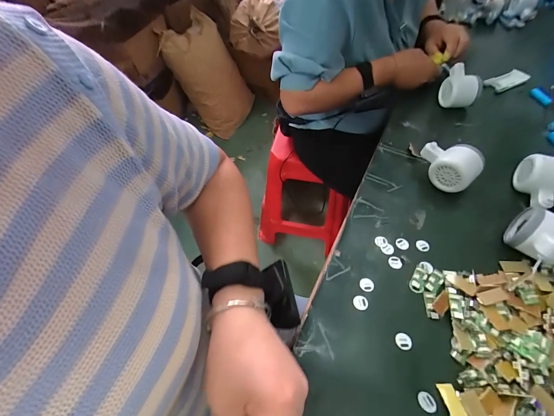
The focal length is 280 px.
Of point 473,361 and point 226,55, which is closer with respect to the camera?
point 473,361

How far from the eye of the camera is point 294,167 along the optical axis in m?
0.911

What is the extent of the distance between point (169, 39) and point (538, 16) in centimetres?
157.7

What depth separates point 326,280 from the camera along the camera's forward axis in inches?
13.75

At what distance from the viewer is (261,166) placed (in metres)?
1.537

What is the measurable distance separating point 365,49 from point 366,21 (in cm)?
16.5

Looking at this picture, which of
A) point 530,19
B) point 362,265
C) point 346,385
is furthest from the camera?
point 530,19

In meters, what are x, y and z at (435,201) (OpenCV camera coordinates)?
(0.250, -0.010, 0.436)

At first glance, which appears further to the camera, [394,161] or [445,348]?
[394,161]

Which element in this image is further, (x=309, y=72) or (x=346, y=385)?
(x=309, y=72)

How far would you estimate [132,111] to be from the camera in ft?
0.673

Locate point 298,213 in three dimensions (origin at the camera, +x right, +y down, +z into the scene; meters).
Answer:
(0.102, 0.027, 1.305)

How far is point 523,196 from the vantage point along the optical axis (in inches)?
17.44

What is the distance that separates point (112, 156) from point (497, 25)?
142.3 cm

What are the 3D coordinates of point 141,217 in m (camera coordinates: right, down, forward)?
(-0.101, 0.007, 0.204)

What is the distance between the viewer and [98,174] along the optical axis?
0.582 ft

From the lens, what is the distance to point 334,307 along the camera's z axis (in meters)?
0.330

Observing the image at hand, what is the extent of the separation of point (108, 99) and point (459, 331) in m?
0.402

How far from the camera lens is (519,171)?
17.78 inches

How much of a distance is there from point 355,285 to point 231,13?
177.4 cm

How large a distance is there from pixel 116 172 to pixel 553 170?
1.921 ft

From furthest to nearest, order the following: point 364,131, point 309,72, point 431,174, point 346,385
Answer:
1. point 364,131
2. point 309,72
3. point 431,174
4. point 346,385

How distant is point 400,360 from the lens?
0.982 ft
